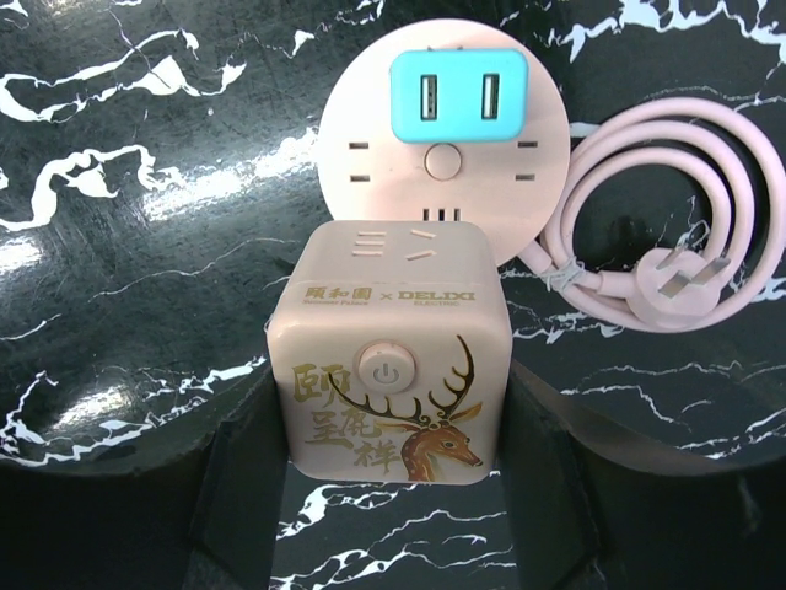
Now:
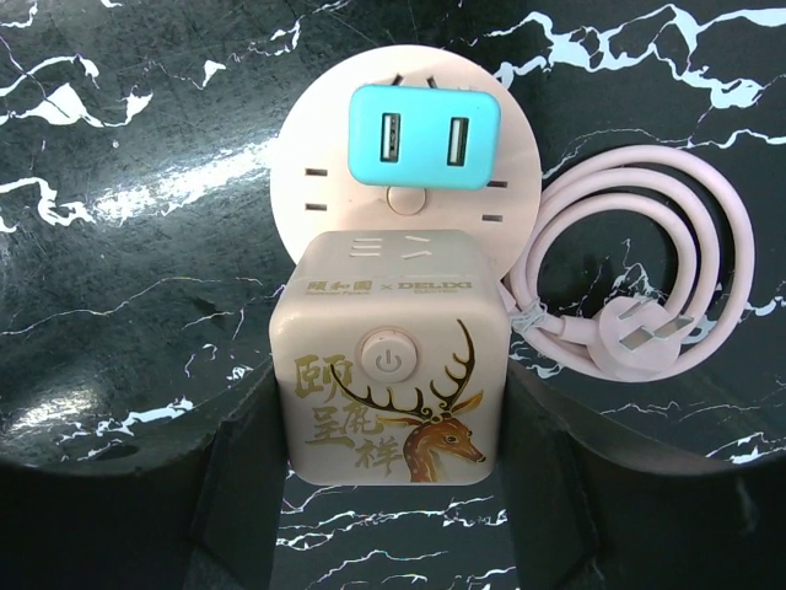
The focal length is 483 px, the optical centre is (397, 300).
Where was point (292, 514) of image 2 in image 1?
hidden
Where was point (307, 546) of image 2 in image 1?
[372, 505]
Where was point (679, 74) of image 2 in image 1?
[748, 31]
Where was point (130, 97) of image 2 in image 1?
[226, 67]
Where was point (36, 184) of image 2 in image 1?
[137, 152]
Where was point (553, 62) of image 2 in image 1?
[623, 23]
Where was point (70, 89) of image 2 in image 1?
[172, 61]
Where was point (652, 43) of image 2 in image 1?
[722, 1]
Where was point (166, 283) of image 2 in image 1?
[250, 244]
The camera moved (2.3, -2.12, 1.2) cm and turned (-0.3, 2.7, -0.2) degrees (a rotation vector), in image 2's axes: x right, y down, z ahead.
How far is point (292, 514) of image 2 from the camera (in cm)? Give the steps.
Match in image 1: hidden, so can't triangulate
Depth by eye ≈ 27.2 cm
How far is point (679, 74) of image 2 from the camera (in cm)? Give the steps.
Match in image 1: (748, 31)
Lens distortion: small
Without the rotation = (748, 31) rotated by (0.3, -2.7, 0.2) degrees = (716, 38)
Disparity in x = 716 - 679 = 37 px
Pixels from centre = 716 - 397 = 319 px
Depth = (focal length · move right - pixels from centre · move ahead) / disparity = (483 · 2.3 - 319 · 1.2) / 37 = (1110.9 - 382.8) / 37 = 728.1 / 37 = 19.7 cm
